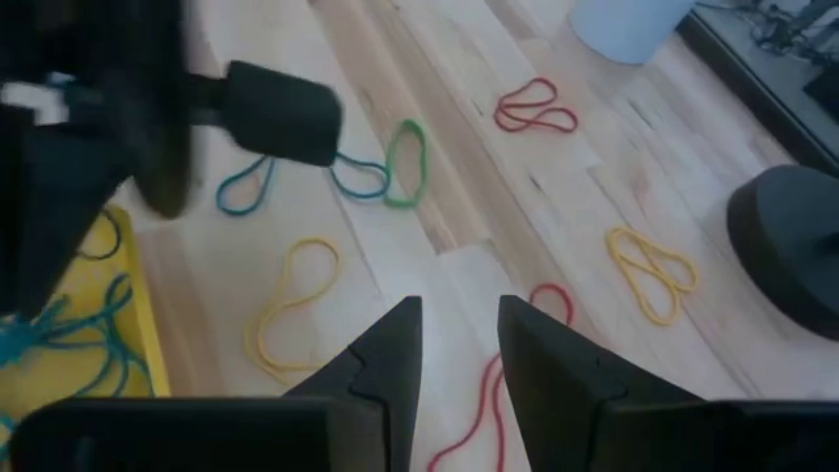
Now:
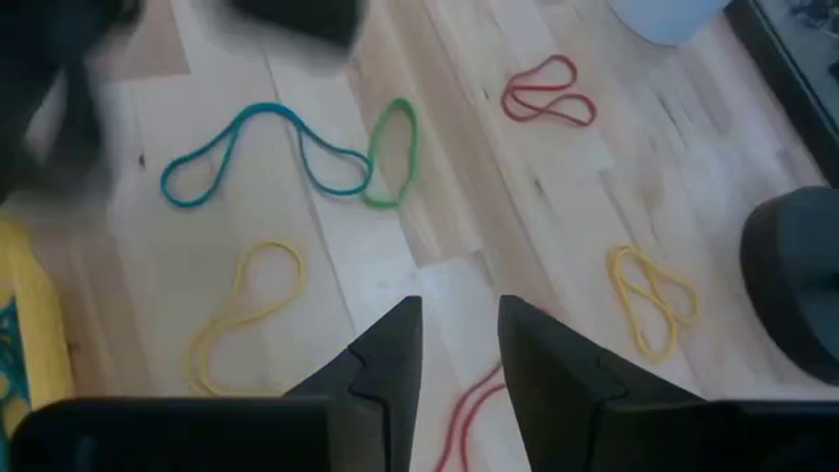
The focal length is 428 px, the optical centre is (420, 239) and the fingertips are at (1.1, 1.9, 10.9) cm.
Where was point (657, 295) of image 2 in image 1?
[656, 268]
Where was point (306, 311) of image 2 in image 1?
[345, 293]
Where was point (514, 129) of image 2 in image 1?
[508, 138]
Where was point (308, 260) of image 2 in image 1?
[343, 251]
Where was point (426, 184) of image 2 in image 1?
[437, 186]
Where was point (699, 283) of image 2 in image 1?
[693, 257]
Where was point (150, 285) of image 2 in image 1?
[213, 277]
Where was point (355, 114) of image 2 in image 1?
[371, 133]
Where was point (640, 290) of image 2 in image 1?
[639, 264]
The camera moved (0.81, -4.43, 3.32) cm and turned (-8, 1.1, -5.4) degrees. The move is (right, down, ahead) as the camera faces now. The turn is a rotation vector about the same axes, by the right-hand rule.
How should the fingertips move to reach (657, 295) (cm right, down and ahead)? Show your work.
Same point in image 1: (656, 268)
Lens distortion: small
With the camera's turn undone = (656, 268) rotated by (8, -1.1, 5.4) degrees = (644, 230)
Parallax in y = 230 - 295 = -65 px
Pixels from centre = 230 - 239 = -9 px
Depth = (focal length * move down - pixels from centre * move ahead) / parallax = (428 * (-4.43) - (-9) * 3.32) / (-65) = (-1896.04 - (-29.88)) / (-65) = -1866.16 / (-65) = 28.7 cm
Right of the camera ~ 16.0 cm
Down from the camera ~ 3.8 cm
Offset = (right, down, depth) - fingertips = (16.0, 3.8, 28.7) - (1.1, 1.9, 10.9) = (14.9, 1.9, 17.8) cm
If I closed now, would that point be between the fingertips? no
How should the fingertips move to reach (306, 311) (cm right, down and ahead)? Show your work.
Same point in image 1: (345, 293)
Lens distortion: small
With the camera's turn undone = (345, 293) rotated by (8, -1.1, 5.4) degrees = (335, 225)
Parallax in y = 225 - 311 = -86 px
Pixels from centre = 225 - 239 = -14 px
Depth = (focal length * move down - pixels from centre * move ahead) / parallax = (428 * (-4.43) - (-14) * 3.32) / (-86) = (-1896.04 - (-46.48)) / (-86) = -1849.56 / (-86) = 21.5 cm
Right of the camera = (x - centre x) * depth / focal length = (306 - 420) * 21.5 / 428 = -5.7 cm
Down from the camera = (y - centre y) * depth / focal length = (311 - 239) * 21.5 / 428 = 3.6 cm
Offset = (right, down, depth) - fingertips = (-5.7, 3.6, 21.5) - (1.1, 1.9, 10.9) = (-6.8, 1.7, 10.6) cm
If I closed now, would that point be between the fingertips? no
